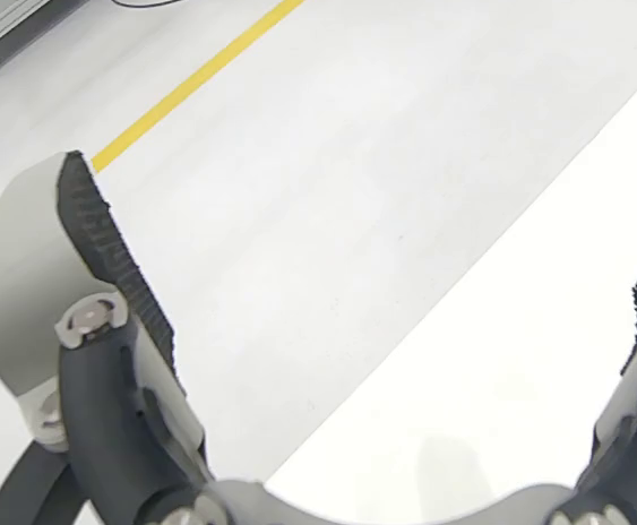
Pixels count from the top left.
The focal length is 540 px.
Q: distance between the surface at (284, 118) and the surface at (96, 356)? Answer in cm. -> That's roughly 142.4 cm.
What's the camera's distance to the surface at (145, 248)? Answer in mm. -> I'd estimate 1421 mm.
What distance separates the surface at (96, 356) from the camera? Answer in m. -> It's about 0.093 m away.
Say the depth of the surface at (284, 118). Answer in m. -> About 1.458 m.
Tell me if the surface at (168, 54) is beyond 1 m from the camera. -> Yes
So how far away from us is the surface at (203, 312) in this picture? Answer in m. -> Looks like 1.231 m.
